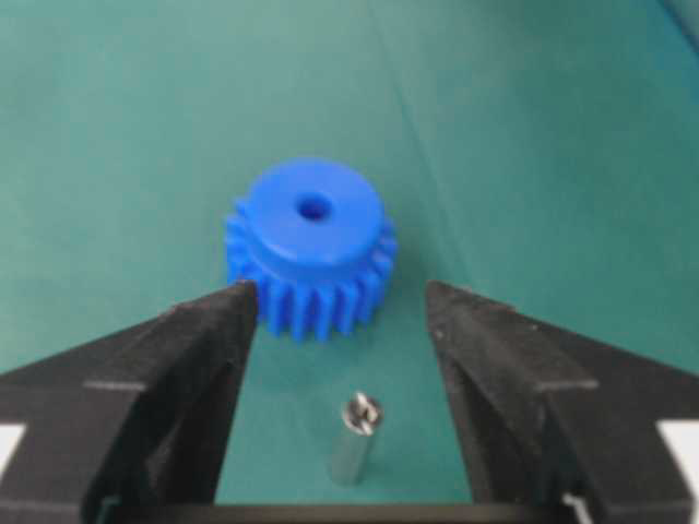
Prompt: The spot at <45, 468> and the spot at <348, 50>: which is further from the camera?
Response: spot at <348, 50>

Prompt: How far is the spot at <348, 50> away from the spot at <45, 468> in m? Number only.
Response: 0.343

Prompt: Judging by depth only, is the spot at <340, 404> nearer to the viewer than the spot at <292, 44>? Reply YES or NO.
Response: YES.

Prompt: Tell me the distance from the viewpoint to the spot at <130, 62>. Use m. Number only.
Response: 0.357

Prompt: Estimate, in the real 3D scene, the distance from the spot at <446, 492> to the spot at <240, 48>. Use m. Number only.
Response: 0.249

